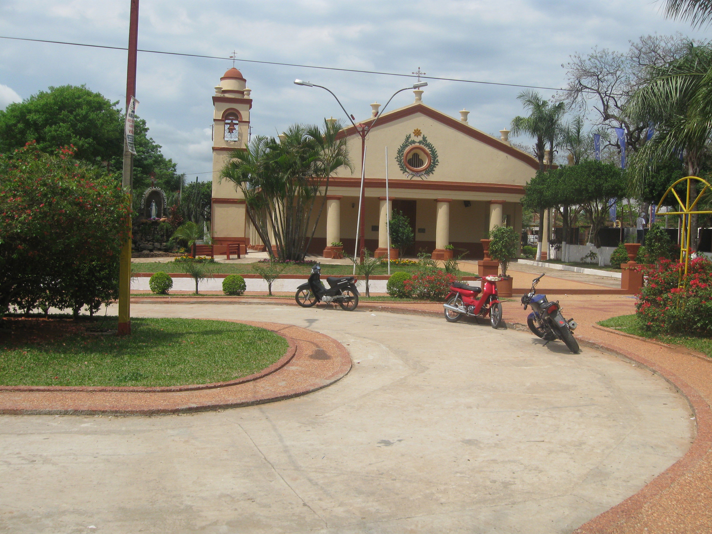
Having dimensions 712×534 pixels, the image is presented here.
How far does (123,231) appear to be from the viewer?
8.66 meters

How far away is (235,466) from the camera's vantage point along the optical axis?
4.65 meters

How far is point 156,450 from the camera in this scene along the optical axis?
4.93 m

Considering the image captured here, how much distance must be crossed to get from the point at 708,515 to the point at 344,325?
29.0ft

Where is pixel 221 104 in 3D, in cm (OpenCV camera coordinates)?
(-838, -1015, 3728)

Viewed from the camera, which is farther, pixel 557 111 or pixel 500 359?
pixel 557 111

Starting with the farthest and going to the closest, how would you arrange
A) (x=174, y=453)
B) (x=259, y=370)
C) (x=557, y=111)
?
(x=557, y=111) > (x=259, y=370) > (x=174, y=453)

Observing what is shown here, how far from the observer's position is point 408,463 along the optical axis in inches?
189

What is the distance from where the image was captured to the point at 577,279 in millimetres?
25516

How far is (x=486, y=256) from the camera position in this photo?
858 inches

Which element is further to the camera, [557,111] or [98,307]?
[557,111]

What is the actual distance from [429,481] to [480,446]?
3.24 feet

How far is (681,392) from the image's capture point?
23.5 ft

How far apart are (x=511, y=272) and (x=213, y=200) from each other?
1921 cm

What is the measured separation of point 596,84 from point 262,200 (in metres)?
18.4

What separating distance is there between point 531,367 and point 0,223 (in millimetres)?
7273

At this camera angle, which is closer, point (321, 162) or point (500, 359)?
point (500, 359)

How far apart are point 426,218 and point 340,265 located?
39.6 feet

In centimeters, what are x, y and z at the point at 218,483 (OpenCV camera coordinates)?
(-100, 156, 432)

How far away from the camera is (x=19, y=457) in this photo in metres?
4.65

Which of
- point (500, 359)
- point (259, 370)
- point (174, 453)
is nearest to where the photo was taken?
point (174, 453)

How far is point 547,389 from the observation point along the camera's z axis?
738cm

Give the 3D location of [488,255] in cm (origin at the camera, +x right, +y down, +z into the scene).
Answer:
(458, -40, 2073)
